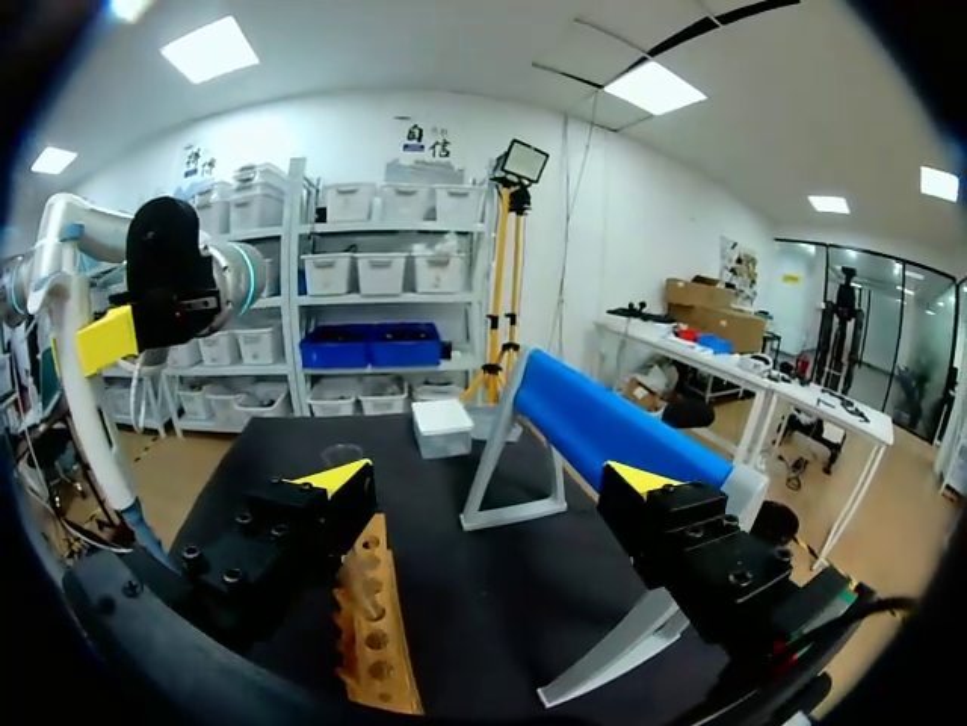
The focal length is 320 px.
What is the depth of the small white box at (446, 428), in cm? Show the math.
True size ≈ 10.5 cm
Opposite edges: (416, 431), (471, 426)
Size in the image = √((471 − 416)² + (431 − 426)²) = 55 px
Depth = focal length × true size / size in the image = 320 × 10.5 / 55 = 61.1 cm
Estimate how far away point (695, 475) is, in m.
0.14
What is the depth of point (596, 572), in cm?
32.6
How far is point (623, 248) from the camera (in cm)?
272.3
